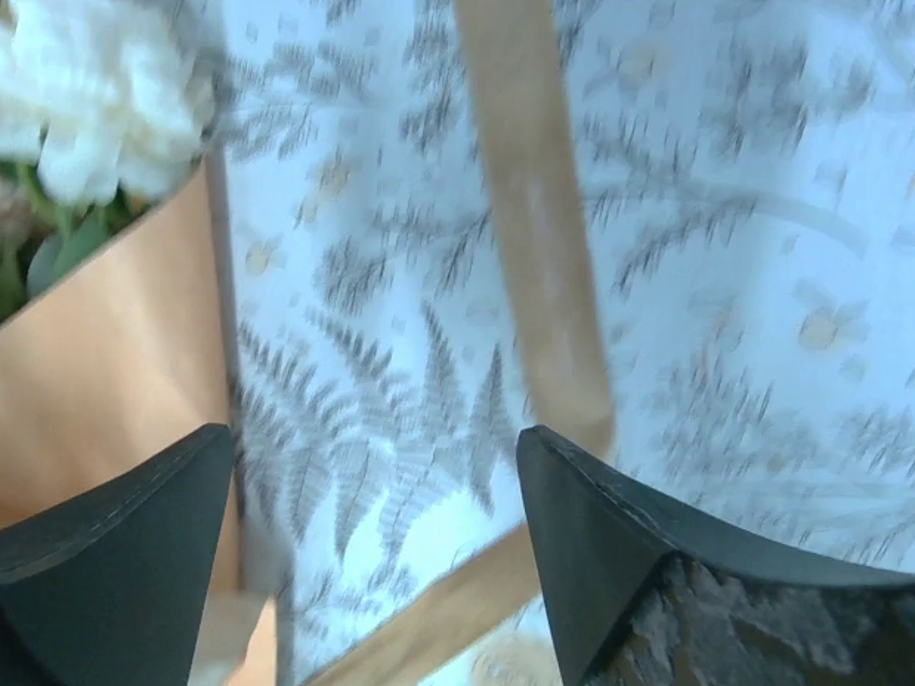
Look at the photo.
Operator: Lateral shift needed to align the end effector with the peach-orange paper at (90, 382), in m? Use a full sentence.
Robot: The left/right gap between the gripper fingers and the peach-orange paper at (90, 382) measures 0.092 m left.
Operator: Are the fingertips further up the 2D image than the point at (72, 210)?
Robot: No.
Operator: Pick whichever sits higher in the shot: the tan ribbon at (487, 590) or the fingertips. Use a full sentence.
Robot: The fingertips are higher in the shot.
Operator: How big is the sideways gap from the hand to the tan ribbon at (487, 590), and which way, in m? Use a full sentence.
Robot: I need to move sideways to line up with the tan ribbon at (487, 590), and the move is 0.042 m right.
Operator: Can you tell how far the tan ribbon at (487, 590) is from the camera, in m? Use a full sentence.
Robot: The range from the camera to the tan ribbon at (487, 590) is 0.236 m.
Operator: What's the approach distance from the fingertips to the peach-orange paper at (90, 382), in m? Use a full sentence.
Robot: To be level with the peach-orange paper at (90, 382), the gripper must still advance 0.046 m.
